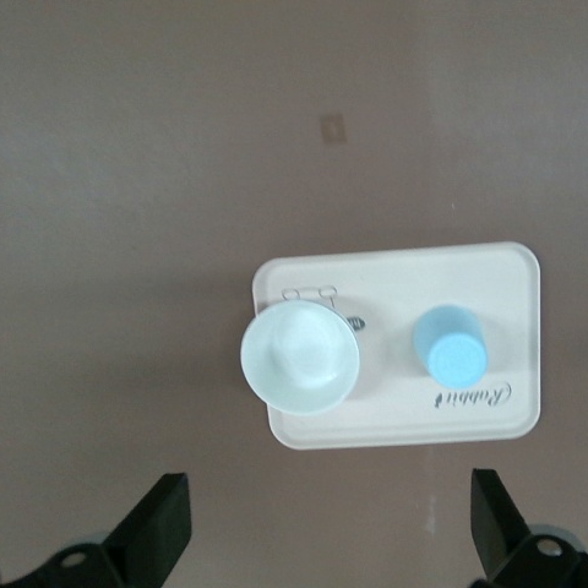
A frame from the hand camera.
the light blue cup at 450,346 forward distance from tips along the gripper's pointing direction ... 10.7 in
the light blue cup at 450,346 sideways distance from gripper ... right: 3.5 in
